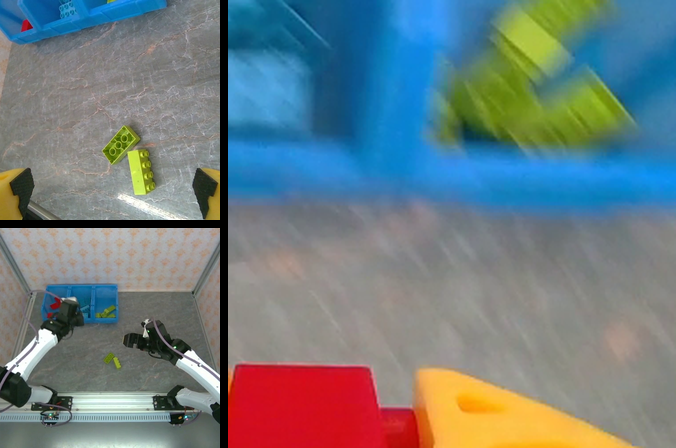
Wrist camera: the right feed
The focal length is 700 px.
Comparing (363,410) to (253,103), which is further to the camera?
(253,103)

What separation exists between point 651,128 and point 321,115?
6.39 inches

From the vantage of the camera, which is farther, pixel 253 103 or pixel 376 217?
pixel 376 217

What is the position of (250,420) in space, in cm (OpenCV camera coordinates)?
(-2.2, 2.2, 7.6)

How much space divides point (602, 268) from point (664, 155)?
2.46 inches

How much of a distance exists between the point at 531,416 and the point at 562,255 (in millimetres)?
285

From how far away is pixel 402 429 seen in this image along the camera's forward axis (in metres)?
0.079

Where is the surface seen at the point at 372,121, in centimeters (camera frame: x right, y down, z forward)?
(-3.1, -4.0, 26.6)

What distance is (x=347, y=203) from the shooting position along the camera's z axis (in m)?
0.336

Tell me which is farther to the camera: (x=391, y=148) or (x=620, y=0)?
(x=620, y=0)

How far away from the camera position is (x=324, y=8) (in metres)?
0.358

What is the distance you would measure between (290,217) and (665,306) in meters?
0.190

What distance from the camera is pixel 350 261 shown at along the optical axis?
329mm

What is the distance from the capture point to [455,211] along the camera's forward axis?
353 millimetres

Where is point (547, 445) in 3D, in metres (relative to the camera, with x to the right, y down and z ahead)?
(0.009, 0.022, 0.077)

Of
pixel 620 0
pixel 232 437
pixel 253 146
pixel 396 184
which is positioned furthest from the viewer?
pixel 620 0

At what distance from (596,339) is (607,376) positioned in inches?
0.67

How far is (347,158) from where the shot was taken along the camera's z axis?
11.08 inches

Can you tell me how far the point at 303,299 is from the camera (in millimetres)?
316

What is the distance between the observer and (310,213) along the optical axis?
0.329m

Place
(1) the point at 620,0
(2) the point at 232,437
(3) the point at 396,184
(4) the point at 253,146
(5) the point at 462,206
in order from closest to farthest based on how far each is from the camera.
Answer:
(2) the point at 232,437, (4) the point at 253,146, (3) the point at 396,184, (5) the point at 462,206, (1) the point at 620,0

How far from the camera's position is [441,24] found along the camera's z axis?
0.249 m

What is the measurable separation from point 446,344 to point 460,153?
0.299ft
